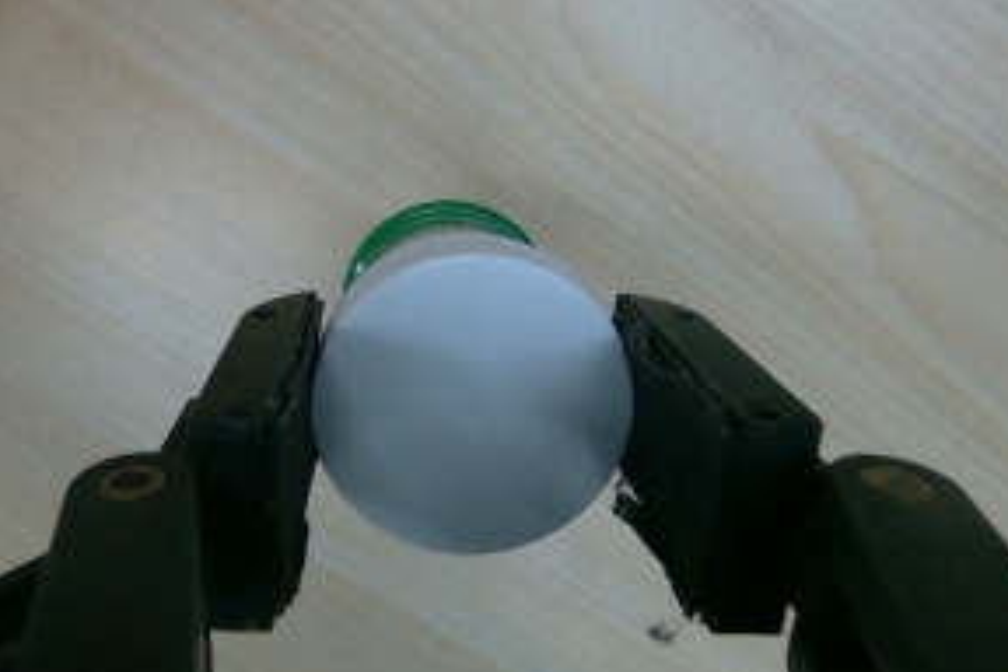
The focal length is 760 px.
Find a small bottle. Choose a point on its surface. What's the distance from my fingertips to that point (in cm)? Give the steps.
Where the fingertips would meet: at (458, 348), depth: about 11.2 cm
Small bottle: at (474, 376), depth: about 8.7 cm
Ahead = object depth - fingertip depth = 8.7 - 11.2 = -2.5 cm
Right of the fingertips: about 0.0 cm
Down from the fingertips: about 0.2 cm
Total distance = sqrt(ahead^2 + right^2 + down^2) = sqrt((-2.5)^2 + 0.0^2 + 0.2^2) = 2.5 cm
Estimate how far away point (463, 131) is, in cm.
16.7
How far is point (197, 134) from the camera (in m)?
0.167
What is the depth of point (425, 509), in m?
0.091
